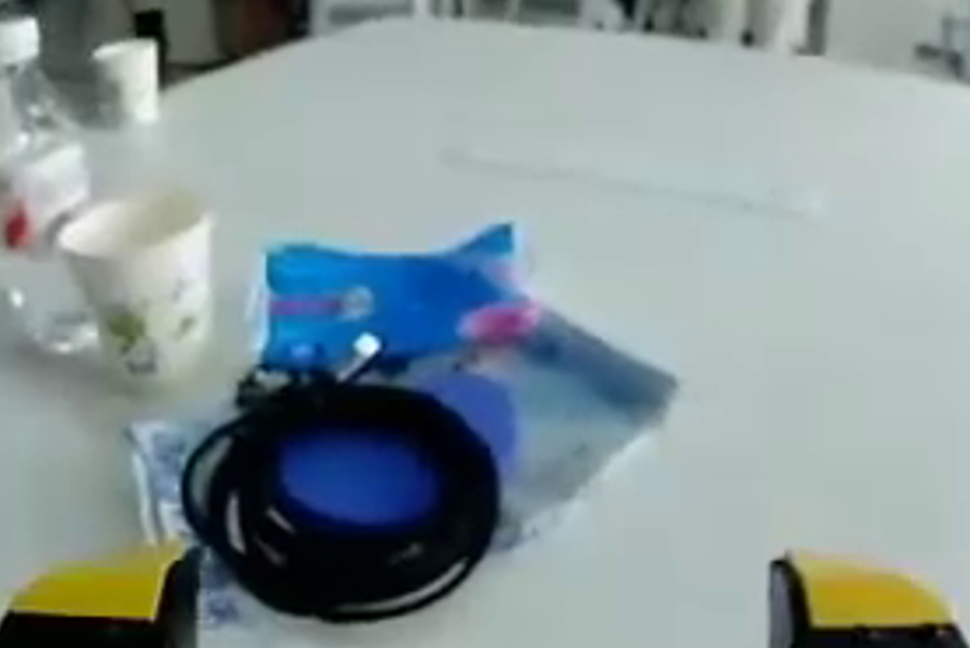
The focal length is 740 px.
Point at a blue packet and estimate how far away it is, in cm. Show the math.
Position in the image: (421, 302)
Endpoints: (263, 312), (521, 287)
Apparent span = sqrt((521 - 263)^2 + (312 - 287)^2) = 259 px
Actual span: about 12.7 cm
Distance = focal length * actual span / apparent span = 740 * 12.7 / 259 = 36.3 cm
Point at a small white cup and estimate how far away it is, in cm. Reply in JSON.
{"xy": [127, 68], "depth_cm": 71.2}
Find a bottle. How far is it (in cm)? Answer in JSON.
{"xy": [33, 180], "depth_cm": 31.8}
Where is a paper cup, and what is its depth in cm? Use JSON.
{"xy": [148, 274], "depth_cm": 30.2}
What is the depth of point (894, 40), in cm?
266.2
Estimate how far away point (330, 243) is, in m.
0.474
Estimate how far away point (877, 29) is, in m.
2.660
